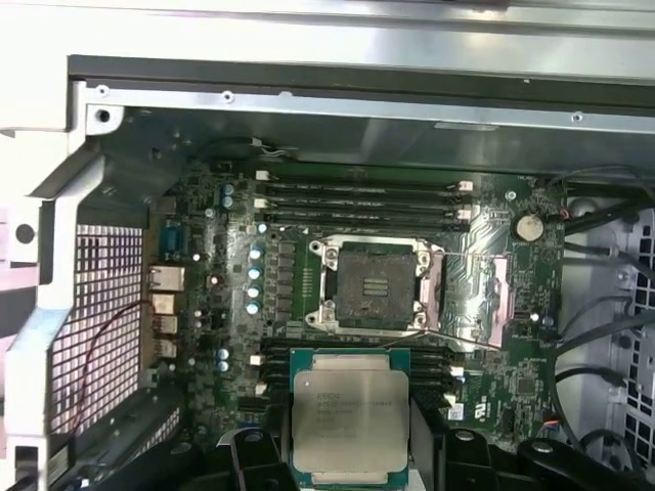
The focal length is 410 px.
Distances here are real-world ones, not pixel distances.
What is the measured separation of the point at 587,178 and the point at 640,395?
0.171 m

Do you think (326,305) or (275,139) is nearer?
(275,139)

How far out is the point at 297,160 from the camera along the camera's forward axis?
0.309 m

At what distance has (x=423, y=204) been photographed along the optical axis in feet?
1.010

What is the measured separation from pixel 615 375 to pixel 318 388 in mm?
295

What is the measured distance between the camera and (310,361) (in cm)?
15.1

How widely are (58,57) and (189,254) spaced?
0.173m

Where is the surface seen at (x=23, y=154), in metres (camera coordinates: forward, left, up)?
(0.163, 0.123, 0.039)

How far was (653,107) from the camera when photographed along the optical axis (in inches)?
6.31

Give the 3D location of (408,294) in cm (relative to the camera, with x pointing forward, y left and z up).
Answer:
(30.8, -6.3, -3.2)

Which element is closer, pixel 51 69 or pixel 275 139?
pixel 51 69

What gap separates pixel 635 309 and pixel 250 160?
32.2 cm

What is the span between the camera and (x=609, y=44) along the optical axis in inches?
12.77

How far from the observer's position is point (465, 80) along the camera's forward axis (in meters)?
0.158

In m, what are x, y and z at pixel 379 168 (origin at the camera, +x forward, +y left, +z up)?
(0.309, -0.041, 0.063)

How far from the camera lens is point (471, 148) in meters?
0.244

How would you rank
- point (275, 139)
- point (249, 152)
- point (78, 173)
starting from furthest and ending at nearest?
point (249, 152) > point (275, 139) > point (78, 173)

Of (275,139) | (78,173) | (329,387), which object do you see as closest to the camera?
(329,387)

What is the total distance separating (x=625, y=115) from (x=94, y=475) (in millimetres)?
294

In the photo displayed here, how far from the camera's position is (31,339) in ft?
0.541

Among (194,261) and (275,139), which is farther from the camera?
(194,261)

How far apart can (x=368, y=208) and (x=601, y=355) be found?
22.5 cm

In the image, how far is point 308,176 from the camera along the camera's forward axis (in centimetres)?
30.9
